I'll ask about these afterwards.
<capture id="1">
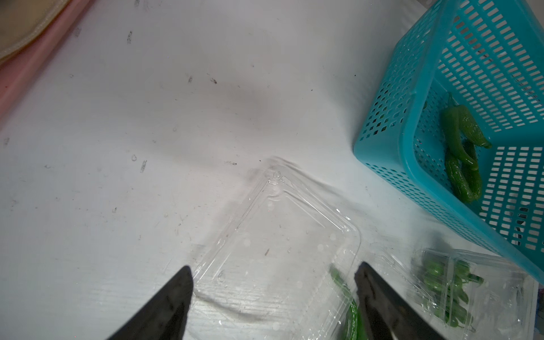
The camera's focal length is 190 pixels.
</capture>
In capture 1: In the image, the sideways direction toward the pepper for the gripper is right.
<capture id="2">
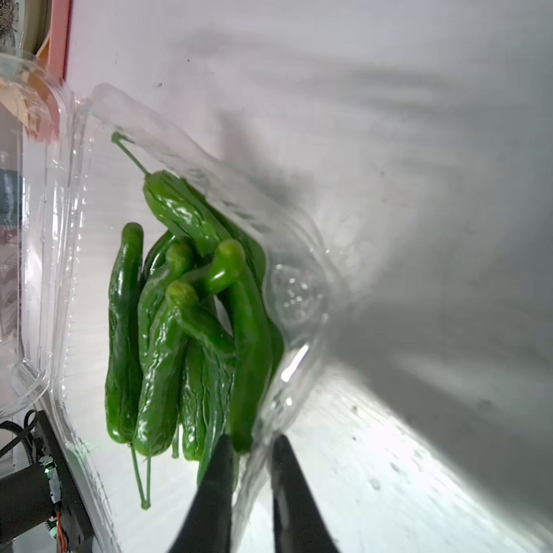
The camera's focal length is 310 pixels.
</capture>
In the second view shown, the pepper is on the left.
